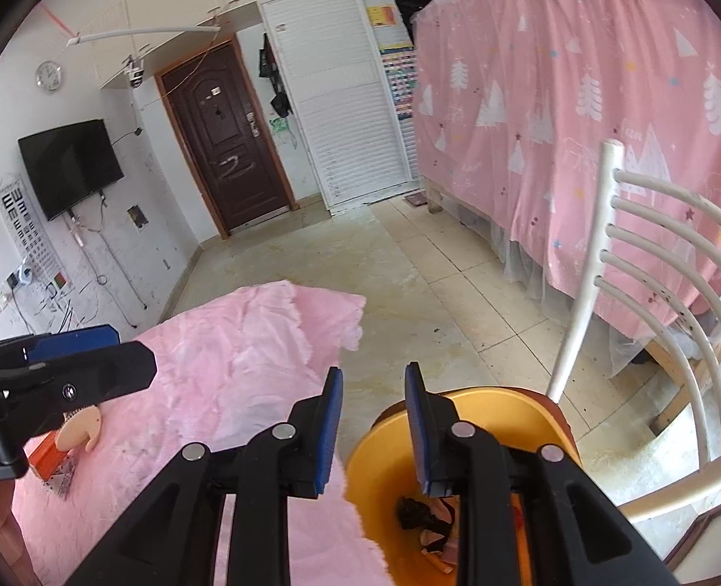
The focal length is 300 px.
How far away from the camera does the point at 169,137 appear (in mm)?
2184

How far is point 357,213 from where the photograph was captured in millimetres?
2407

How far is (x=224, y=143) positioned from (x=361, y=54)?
154.7cm

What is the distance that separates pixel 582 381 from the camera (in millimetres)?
789

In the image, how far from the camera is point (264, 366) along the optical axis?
0.22 m

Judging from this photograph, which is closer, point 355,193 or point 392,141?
point 392,141

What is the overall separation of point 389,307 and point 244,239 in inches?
74.94

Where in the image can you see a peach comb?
(81, 429)

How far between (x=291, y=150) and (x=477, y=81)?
2023 millimetres

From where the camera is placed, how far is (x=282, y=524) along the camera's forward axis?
0.155ft

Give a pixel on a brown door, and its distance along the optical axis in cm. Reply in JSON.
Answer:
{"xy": [234, 140], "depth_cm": 246.5}

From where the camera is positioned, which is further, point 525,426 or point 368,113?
point 368,113

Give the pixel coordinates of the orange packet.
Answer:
(47, 455)

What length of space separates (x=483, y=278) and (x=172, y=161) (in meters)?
2.95

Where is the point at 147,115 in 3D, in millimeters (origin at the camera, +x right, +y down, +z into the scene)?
(-2097, -1749, 1958)

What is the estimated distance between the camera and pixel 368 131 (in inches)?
85.37

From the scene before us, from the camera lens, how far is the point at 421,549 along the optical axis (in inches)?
11.71

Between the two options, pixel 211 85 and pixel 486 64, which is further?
pixel 211 85

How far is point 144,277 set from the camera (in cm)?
175.8

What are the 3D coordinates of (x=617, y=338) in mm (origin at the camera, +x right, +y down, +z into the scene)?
(792, 134, 656)
